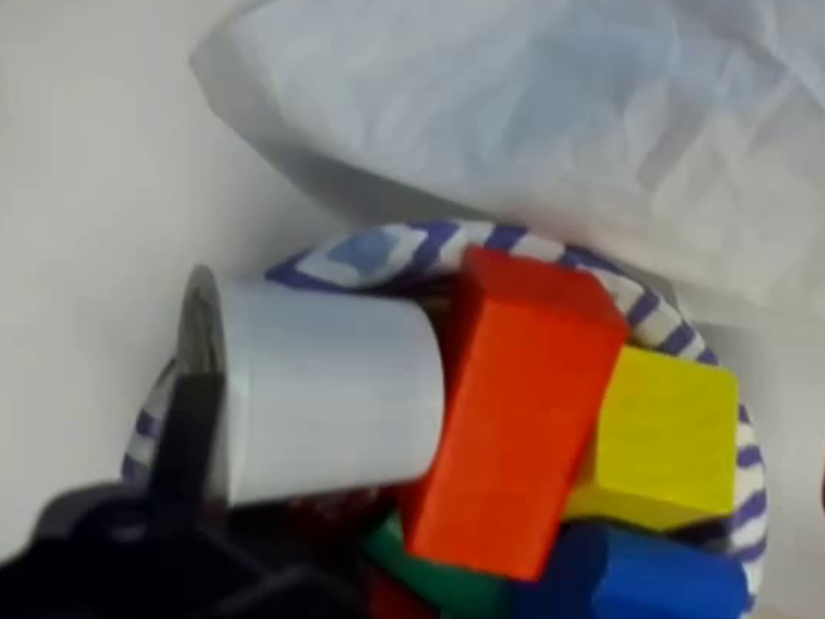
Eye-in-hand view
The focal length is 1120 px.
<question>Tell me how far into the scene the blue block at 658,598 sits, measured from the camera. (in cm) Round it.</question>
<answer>22</answer>
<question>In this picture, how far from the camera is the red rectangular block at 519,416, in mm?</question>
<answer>212</answer>
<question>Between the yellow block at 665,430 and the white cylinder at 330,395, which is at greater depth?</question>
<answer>yellow block</answer>
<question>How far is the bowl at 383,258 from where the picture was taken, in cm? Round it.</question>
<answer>22</answer>
